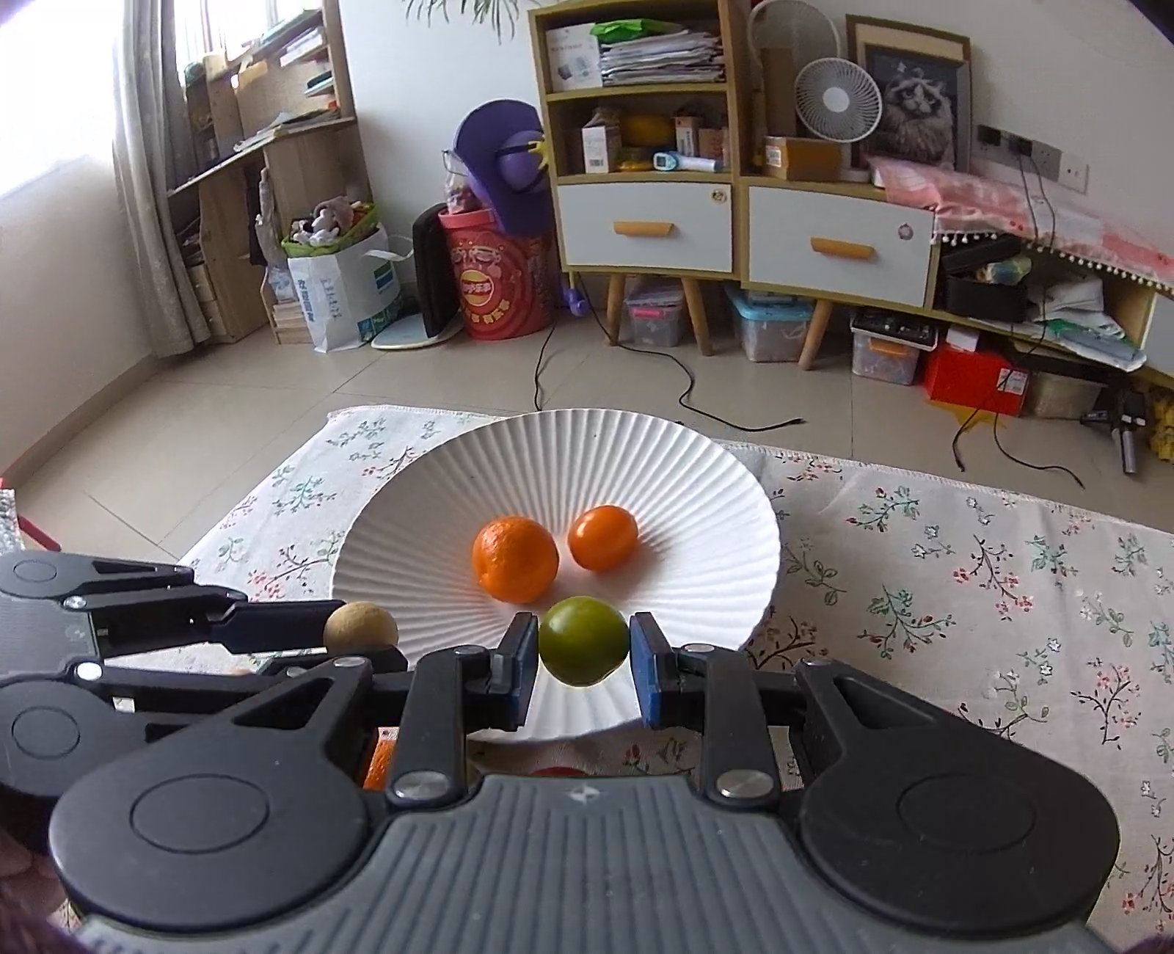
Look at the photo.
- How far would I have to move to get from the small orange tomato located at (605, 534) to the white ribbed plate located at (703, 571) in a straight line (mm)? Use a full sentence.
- The white ribbed plate located at (703, 571) lies at a distance from the small orange tomato located at (605, 534) of about 49 millimetres.
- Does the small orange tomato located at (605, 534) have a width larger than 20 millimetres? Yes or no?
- Yes
